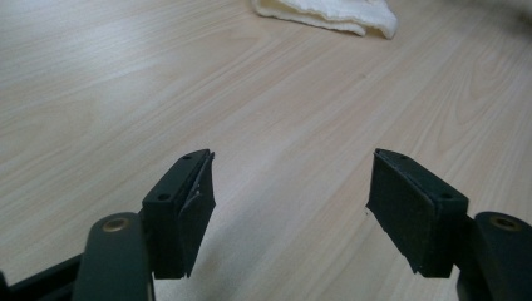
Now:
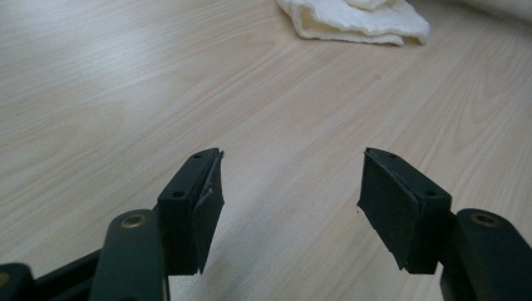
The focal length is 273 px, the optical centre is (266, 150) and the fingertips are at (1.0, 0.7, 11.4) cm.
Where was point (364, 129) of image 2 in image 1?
[345, 130]
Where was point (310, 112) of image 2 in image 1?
[291, 112]
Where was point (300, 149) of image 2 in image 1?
[279, 151]
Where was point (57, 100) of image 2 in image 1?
[21, 97]
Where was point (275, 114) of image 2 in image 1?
[254, 114]
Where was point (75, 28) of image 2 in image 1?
[47, 19]
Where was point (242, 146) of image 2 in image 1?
[219, 147]
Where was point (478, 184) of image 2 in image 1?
[460, 187]
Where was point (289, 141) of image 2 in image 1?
[267, 142]
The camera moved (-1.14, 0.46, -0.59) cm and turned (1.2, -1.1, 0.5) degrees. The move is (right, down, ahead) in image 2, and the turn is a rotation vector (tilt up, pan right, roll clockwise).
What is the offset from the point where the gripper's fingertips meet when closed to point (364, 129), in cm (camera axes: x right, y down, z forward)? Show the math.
Same point in image 1: (345, 130)
Lens distortion: small
With the camera's turn undone = (345, 130) rotated by (-1.2, 1.1, -0.5) degrees = (350, 135)
Shift in x = 350 − 364 = -14 px
Pixels from centre = 350 − 266 = 84 px
Depth = (focal length × move right − pixels from centre × move ahead) ÷ shift = (273 × (-1.14) − 84 × (-0.59)) ÷ (-14) = (-311.22 − (-49.56)) ÷ (-14) = -261.66 ÷ (-14) = 18.7 cm
Right of the camera = (x − centre x) × depth ÷ focal length = (364 − 266) × 18.7 ÷ 273 = 6.7 cm
Down from the camera = (y − centre y) × depth ÷ focal length = (129 − 150) × 18.7 ÷ 273 = -1.4 cm
Offset = (right, down, depth) − fingertips = (6.7, -1.4, 18.7) − (1.0, 0.7, 11.4) = (5.7, -2.1, 7.3) cm
Would closing now pinch that exact spot? no
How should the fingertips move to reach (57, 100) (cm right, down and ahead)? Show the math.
Same point in image 1: (21, 97)
Lens distortion: small
With the camera's turn undone = (21, 97) rotated by (-1.2, 1.1, -0.5) degrees = (31, 106)
Shift in x = 31 − 57 = -26 px
Pixels from centre = 31 − 266 = -235 px
Depth = (focal length × move right − pixels from centre × move ahead) ÷ shift = (273 × (-1.14) − (-235) × (-0.59)) ÷ (-26) = (-311.22 − 138.65) ÷ (-26) = -449.87 ÷ (-26) = 17.3 cm
Right of the camera ≈ -13.4 cm
Down from the camera ≈ -3.2 cm
Offset = (right, down, depth) − fingertips = (-13.4, -3.2, 17.3) − (1.0, 0.7, 11.4) = (-14.4, -3.9, 5.9) cm
Would closing now pinch that exact spot? no
